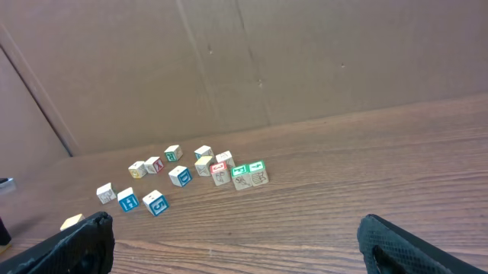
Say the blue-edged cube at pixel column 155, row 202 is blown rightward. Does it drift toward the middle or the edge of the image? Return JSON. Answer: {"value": "the middle"}
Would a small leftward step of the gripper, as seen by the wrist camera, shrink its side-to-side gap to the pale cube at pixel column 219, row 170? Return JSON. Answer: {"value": "yes"}
